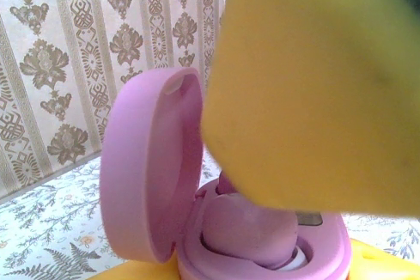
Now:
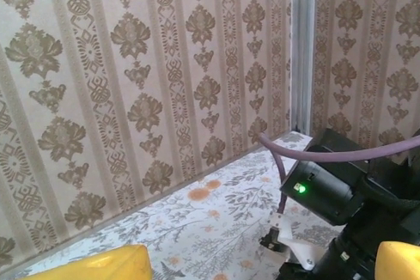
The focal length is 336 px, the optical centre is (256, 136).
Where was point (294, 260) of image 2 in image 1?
hidden
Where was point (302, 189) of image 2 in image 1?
moved
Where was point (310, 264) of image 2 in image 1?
hidden
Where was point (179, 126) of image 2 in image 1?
[92, 84]
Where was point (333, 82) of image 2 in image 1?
hidden
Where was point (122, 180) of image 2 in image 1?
[19, 149]
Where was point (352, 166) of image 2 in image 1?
moved
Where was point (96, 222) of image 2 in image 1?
out of view
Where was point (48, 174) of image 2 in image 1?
out of view
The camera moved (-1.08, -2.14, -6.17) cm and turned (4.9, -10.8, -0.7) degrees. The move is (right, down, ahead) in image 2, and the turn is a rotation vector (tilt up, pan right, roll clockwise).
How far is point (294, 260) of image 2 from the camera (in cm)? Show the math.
In image 1: hidden, so can't triangulate
Depth by eye ≈ 34.5 cm
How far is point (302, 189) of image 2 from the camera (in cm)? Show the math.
In image 1: it moved, so can't triangulate
Depth by eye ≈ 28.7 cm
